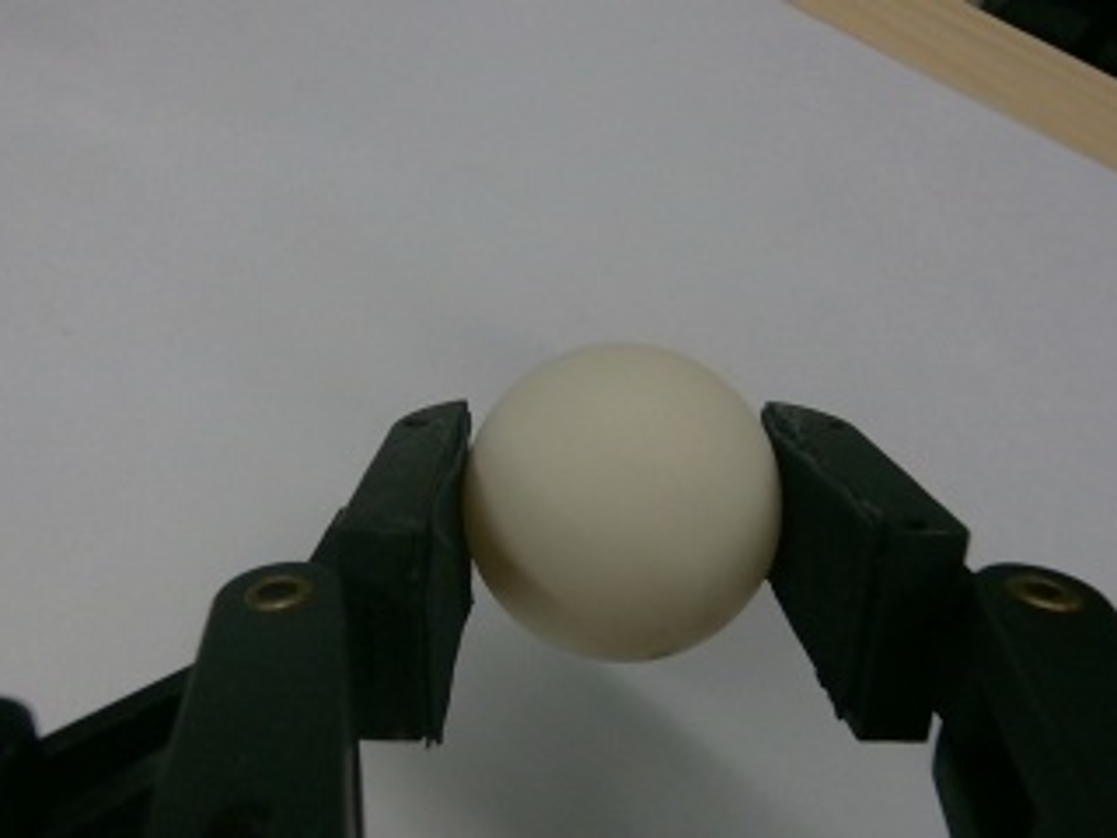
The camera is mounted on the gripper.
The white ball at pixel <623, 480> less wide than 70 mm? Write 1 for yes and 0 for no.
1
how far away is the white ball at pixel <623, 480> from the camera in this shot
80 mm
